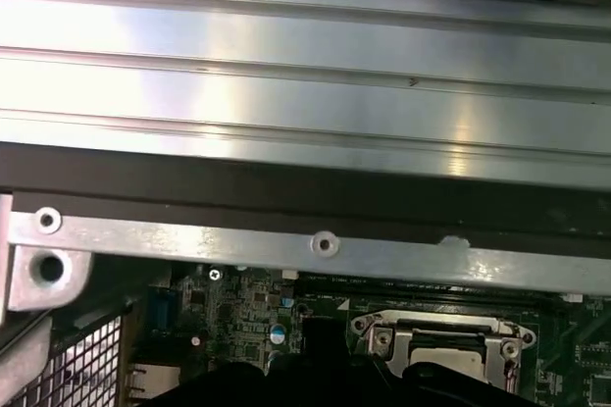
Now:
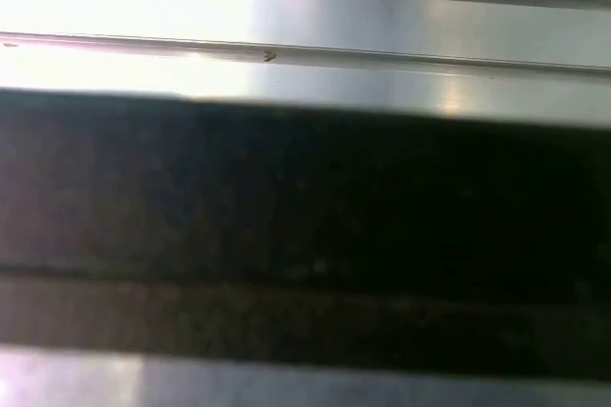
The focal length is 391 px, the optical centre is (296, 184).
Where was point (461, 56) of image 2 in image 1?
[575, 87]
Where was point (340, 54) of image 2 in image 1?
[477, 83]
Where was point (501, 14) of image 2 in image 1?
[610, 51]
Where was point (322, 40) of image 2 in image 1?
[463, 72]
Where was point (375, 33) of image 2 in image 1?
[505, 67]
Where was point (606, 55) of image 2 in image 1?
out of view
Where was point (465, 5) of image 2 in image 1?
[580, 44]
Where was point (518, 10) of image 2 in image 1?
out of view
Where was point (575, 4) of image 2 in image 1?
out of view
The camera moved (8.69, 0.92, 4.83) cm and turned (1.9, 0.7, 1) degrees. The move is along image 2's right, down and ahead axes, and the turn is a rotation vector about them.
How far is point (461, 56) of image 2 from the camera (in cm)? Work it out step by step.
Same point in image 1: (575, 87)
Lens distortion: small
With the camera's turn undone = (575, 87) rotated by (-1.9, -0.7, -1) degrees = (564, 97)
Parallax in x = 564 - 461 = 103 px
Pixels from centre = 564 - 296 = 268 px
Depth = (focal length · move right - pixels from centre · move ahead) / parallax = (391 · 8.69 - 268 · 4.83) / 103 = (3397.79 - 1294.44) / 103 = 2103.35 / 103 = 20.4 cm
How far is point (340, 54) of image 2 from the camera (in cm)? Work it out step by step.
Same point in image 1: (477, 83)
Lens distortion: small
With the camera's turn undone = (477, 83) rotated by (-1.9, -0.7, -1) degrees = (468, 94)
Parallax in x = 468 - 340 = 128 px
Pixels from centre = 468 - 296 = 172 px
Depth = (focal length · move right - pixels from centre · move ahead) / parallax = (391 · 8.69 - 172 · 4.83) / 128 = (3397.79 - 830.76) / 128 = 2567.03 / 128 = 20.1 cm
